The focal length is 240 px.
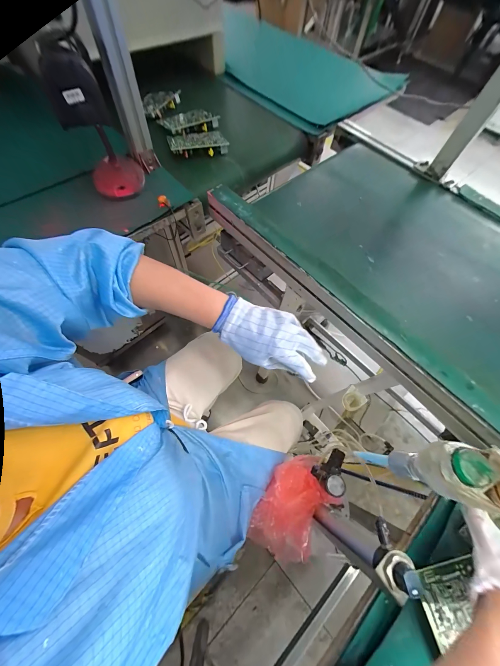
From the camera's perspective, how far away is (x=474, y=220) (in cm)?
53.8

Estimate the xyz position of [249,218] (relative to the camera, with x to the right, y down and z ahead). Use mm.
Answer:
(0, -225, 475)

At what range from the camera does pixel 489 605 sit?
223 mm

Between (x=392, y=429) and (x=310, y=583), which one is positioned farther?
(x=392, y=429)

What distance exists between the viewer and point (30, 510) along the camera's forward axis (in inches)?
6.45

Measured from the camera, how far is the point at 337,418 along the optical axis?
1037 millimetres

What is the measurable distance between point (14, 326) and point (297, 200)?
55.2 cm

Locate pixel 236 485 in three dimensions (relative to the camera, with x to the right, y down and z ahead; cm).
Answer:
(-2.5, 29.6, 47.1)

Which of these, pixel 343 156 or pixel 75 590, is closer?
pixel 75 590

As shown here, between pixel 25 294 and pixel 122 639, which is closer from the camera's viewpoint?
pixel 122 639

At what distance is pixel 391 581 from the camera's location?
10.37 inches

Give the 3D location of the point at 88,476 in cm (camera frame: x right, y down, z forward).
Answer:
(-12.8, 11.4, 19.3)

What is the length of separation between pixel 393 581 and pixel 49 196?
2.794 ft

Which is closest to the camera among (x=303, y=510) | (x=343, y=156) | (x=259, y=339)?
(x=259, y=339)

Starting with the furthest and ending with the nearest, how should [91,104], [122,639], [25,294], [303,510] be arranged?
[303,510] > [91,104] > [25,294] > [122,639]

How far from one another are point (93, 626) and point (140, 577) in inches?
1.24

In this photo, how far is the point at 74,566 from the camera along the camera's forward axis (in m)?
0.147

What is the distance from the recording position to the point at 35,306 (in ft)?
0.736

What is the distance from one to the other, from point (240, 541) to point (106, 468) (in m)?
0.370

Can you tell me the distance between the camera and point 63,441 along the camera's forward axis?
20.5cm

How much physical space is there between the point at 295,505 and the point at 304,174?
0.722 m

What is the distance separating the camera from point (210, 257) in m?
1.481

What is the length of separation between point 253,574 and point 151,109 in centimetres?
145.2
